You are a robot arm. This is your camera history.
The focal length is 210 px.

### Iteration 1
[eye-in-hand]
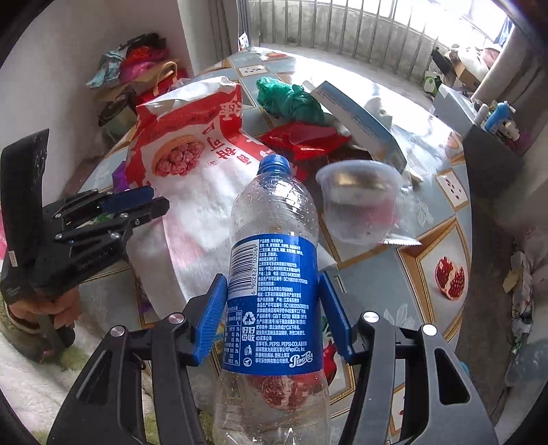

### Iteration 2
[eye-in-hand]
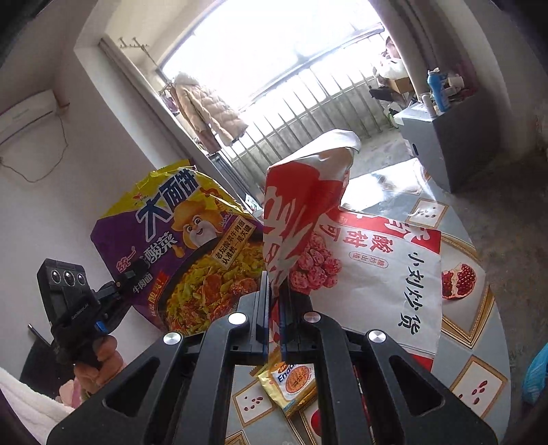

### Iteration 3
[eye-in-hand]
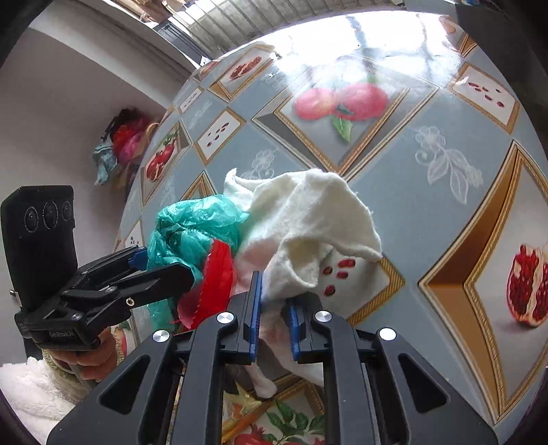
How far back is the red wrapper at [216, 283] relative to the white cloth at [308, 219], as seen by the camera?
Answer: Around 0.025 m
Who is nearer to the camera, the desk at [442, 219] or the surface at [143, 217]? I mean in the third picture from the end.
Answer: The surface at [143, 217]
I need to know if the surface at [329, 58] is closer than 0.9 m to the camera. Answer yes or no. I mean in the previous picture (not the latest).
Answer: No
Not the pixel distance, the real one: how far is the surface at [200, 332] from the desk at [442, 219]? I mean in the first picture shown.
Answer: Around 0.302 m
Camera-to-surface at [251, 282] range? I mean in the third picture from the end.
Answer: Around 0.107 m
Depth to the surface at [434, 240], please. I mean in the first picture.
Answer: Around 0.207 m
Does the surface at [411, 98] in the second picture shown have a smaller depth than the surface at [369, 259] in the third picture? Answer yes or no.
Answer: No
